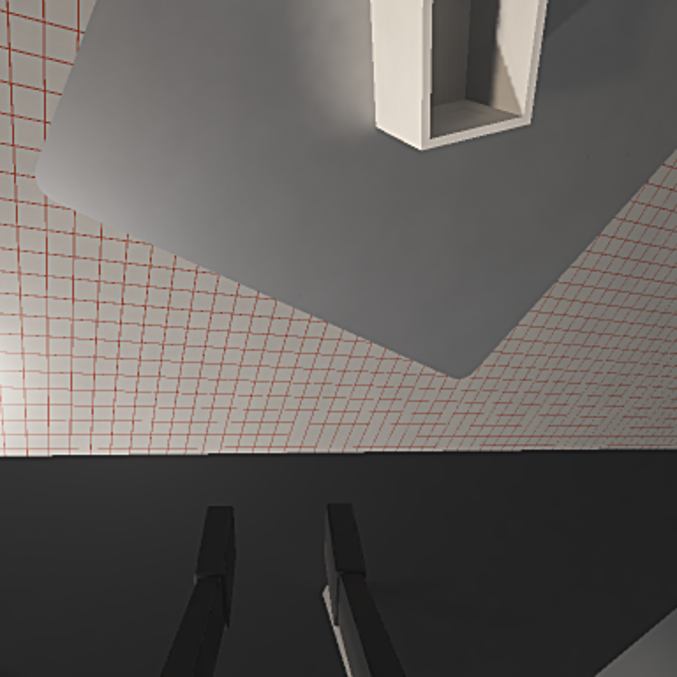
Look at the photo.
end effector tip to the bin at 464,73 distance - 328mm
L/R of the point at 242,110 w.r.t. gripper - Left
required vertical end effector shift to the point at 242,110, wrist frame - Up: 140mm
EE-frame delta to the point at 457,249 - Right: 159mm / up: 35mm / forward: 291mm
